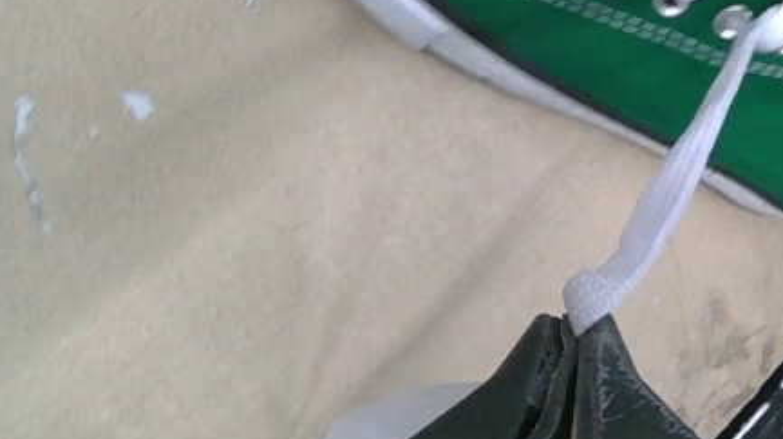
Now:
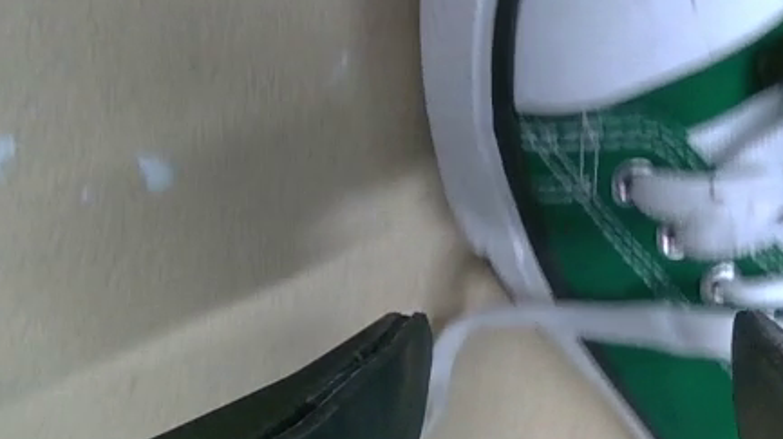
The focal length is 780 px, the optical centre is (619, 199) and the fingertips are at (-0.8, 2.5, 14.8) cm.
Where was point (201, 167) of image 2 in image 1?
[171, 92]
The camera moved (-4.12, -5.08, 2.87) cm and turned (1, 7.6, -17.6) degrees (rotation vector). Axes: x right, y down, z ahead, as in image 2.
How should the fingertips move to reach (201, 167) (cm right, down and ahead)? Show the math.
Match in image 1: (171, 92)
Lens distortion: small
Corrected for the turn = (171, 92) rotated by (-1, -7.6, 17.6) degrees = (83, -61)
Disparity in y = -61 − 167 = -228 px
Pixels from centre = -61 − 199 = -260 px
Depth = (focal length × move down − pixels from centre × move ahead) / disparity = (780 × (-5.08) − (-260) × 2.87) / (-228) = (-3962.4 − (-746.2)) / (-228) = -3216.2 / (-228) = 14.1 cm
Right of the camera = (x − centre x) × depth / focal length = (201 − 619) × 14.1 / 780 = -7.6 cm
Down from the camera = (y − centre y) × depth / focal length = (167 − 199) × 14.1 / 780 = -0.6 cm
From the fingertips = (right, down, depth) − fingertips = (-7.6, -0.6, 14.1) − (-0.8, 2.5, 14.8) = (-6.8, -3.1, -0.7) cm
Would the fingertips close on that exact spot? no
